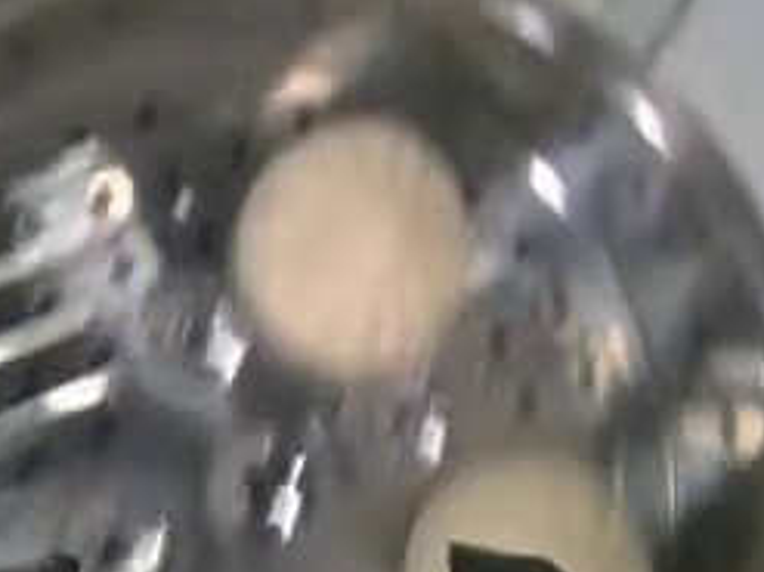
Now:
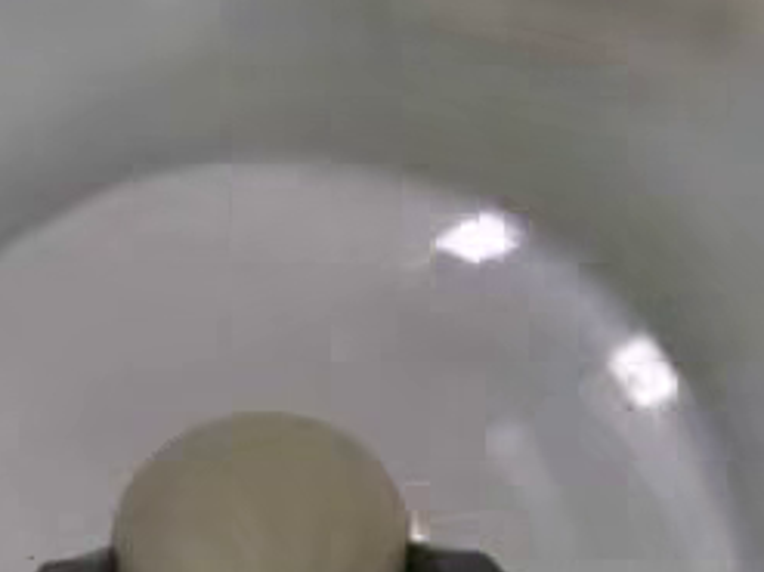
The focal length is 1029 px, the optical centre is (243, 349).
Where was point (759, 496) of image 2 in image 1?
out of view
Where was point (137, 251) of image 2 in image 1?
out of view
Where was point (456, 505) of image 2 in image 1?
out of view
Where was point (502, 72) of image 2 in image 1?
out of view
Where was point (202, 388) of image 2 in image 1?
out of view
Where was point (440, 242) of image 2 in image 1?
out of view
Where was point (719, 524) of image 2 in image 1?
out of view
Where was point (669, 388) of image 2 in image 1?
out of view
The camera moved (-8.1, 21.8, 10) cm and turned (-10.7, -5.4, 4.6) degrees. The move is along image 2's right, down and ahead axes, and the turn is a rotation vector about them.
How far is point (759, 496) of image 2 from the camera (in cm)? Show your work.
Same point in image 1: out of view, so can't triangulate
Estimated depth ≈ 37.4 cm
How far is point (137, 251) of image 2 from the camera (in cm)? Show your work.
Same point in image 1: out of view, so can't triangulate
Estimated depth ≈ 35.7 cm
